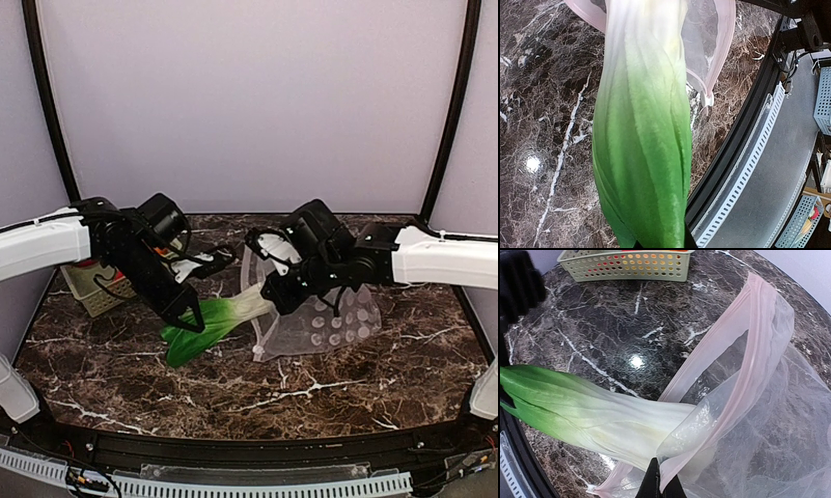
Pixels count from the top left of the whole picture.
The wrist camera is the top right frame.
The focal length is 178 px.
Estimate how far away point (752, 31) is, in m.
0.336
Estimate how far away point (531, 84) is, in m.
0.178
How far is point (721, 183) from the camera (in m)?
0.315
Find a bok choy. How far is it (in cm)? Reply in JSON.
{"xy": [645, 129], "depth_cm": 6.1}
